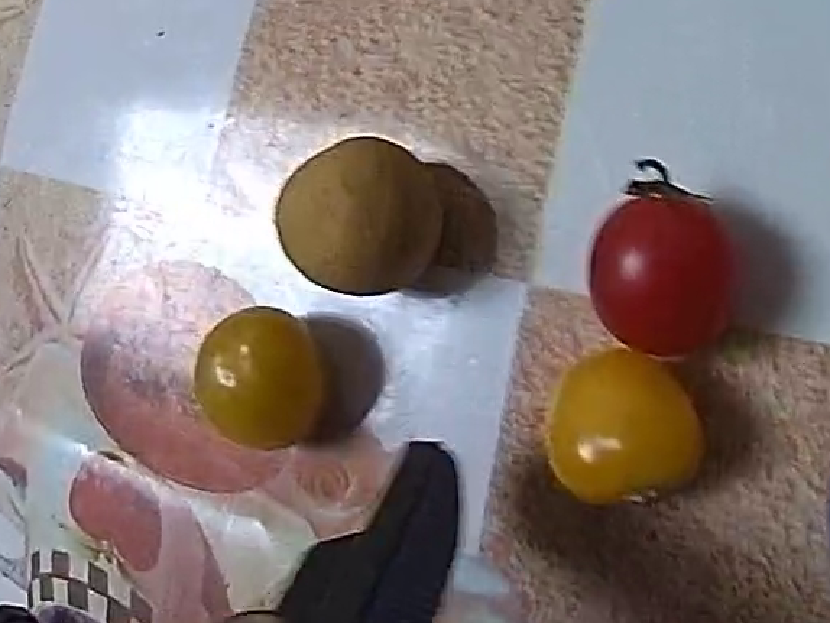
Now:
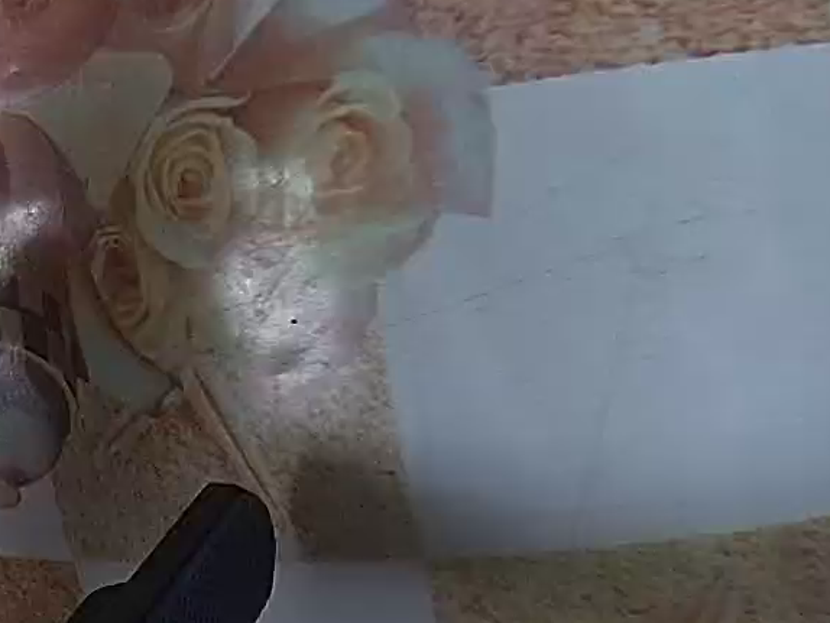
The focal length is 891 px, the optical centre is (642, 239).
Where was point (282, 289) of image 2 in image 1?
out of view
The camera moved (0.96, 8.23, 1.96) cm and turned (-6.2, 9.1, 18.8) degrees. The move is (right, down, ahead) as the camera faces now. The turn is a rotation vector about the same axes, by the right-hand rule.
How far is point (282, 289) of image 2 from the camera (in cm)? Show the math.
In image 1: out of view, so can't triangulate
Depth by eye ~ 11.7 cm
